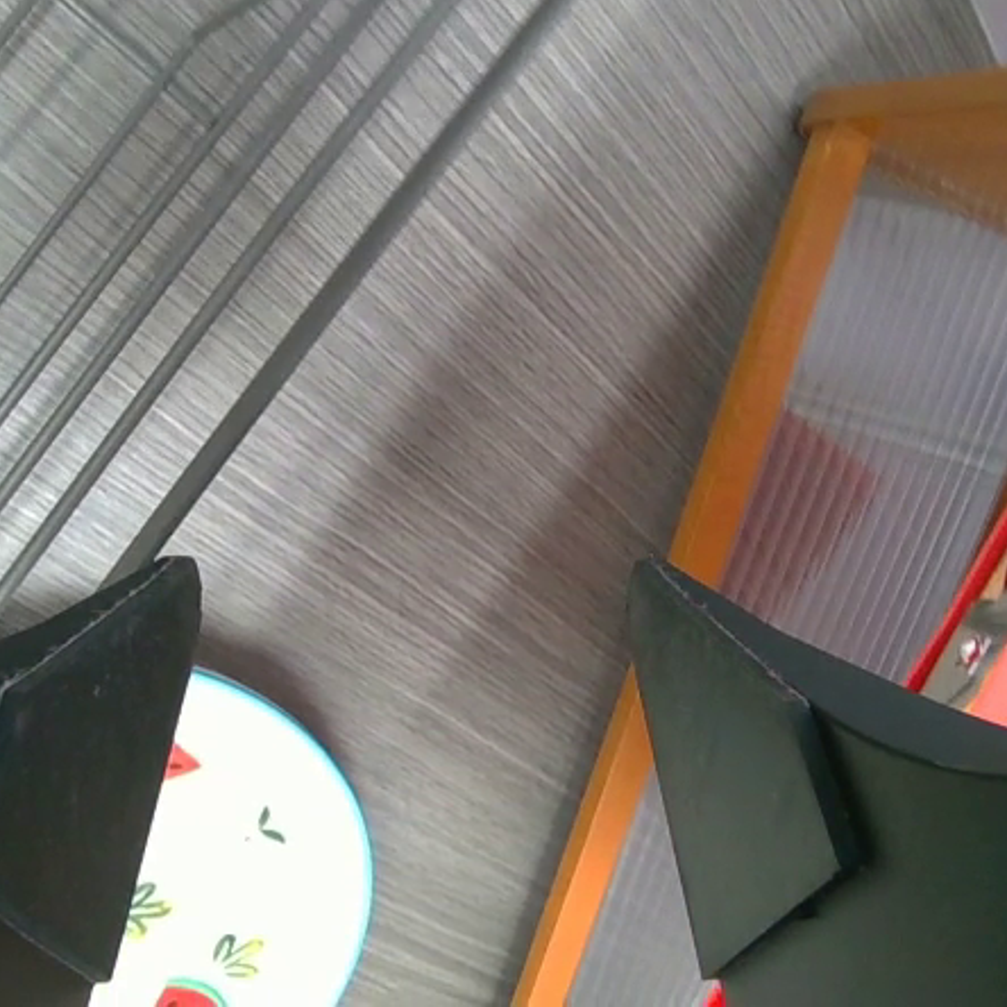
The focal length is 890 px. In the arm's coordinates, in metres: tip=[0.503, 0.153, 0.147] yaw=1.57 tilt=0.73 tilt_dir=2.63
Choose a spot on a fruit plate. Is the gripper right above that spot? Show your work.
Fruit plate: pixel (252, 894)
Going straight down, the gripper lands at: (239, 422)
Error right in the image ≈ -0.003 m
Error up in the image ≈ -0.163 m
Image right, in the arm's axes = (cos(yaw), sin(yaw)) = (cos(1.57), sin(1.57)) = (0.001, 1.000)
Image up, in the arm's axes = (-sin(yaw), cos(yaw)) = (-1.000, 0.001)
Move = error right · image right + error up · image up = -0.003 · (0.001, 1.000) + (-0.163) · (-1.000, 0.001) = (0.163, -0.003) m
Goal = tip + move = (0.503, 0.153) + (0.163, -0.003) = (0.666, 0.150) m
Distance to move = √(0.163² + (-0.003)²) = 0.163 m
Lined up (within 0.02 m)? 0.163 ≥ 0.02, so no
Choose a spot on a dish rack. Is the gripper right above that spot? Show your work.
Dish rack: pixel (5, 155)
Going straight down, the gripper lands at: (239, 422)
Error right in the image ≈ -0.056 m
Error up in the image ≈ 0.073 m
Image right, in the arm's axes = (cos(yaw), sin(yaw)) = (cos(1.57), sin(1.57)) = (0.001, 1.000)
Image up, in the arm's axes = (-sin(yaw), cos(yaw)) = (-1.000, 0.001)
Move = error right · image right + error up · image up = -0.056 · (0.001, 1.000) + 0.073 · (-1.000, 0.001) = (-0.073, -0.056) m
Goal = tip + move = (0.503, 0.153) + (-0.073, -0.056) = (0.430, 0.097) m
Distance to move = √((-0.073)² + (-0.056)²) = 0.092 m
Lined up (within 0.02 m)? 0.092 ≥ 0.02, so no
